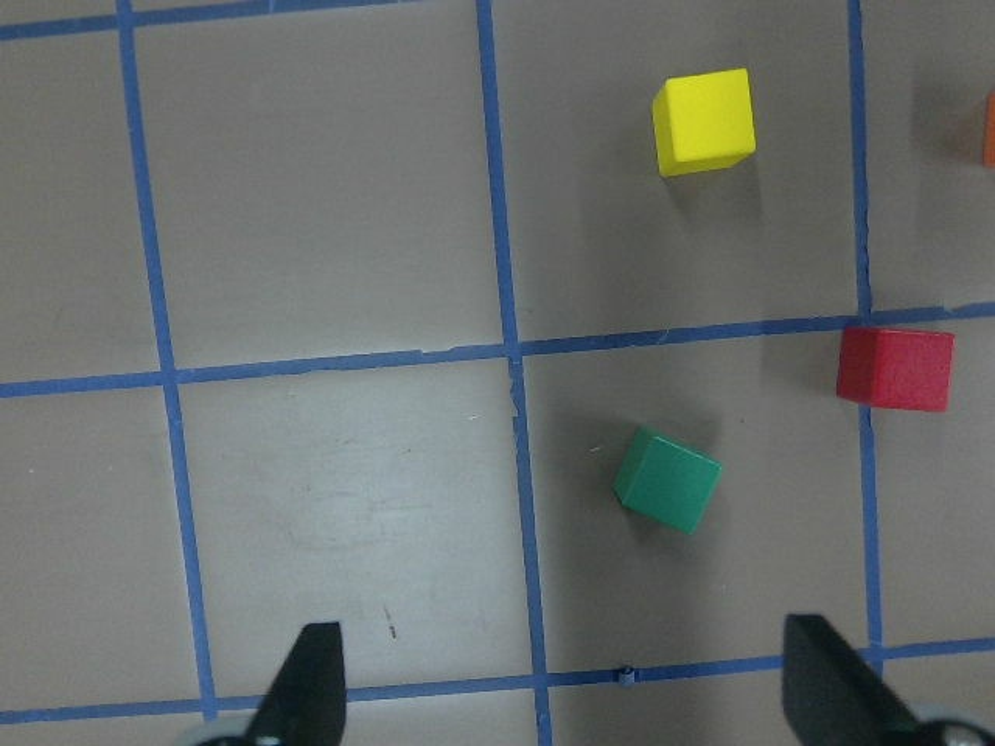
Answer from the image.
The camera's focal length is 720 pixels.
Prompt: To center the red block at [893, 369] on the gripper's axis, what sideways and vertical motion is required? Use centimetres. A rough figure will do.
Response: Move 23 centimetres to the right and 3 centimetres up.

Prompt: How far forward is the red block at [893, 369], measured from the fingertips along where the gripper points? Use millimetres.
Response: It's 290 millimetres.

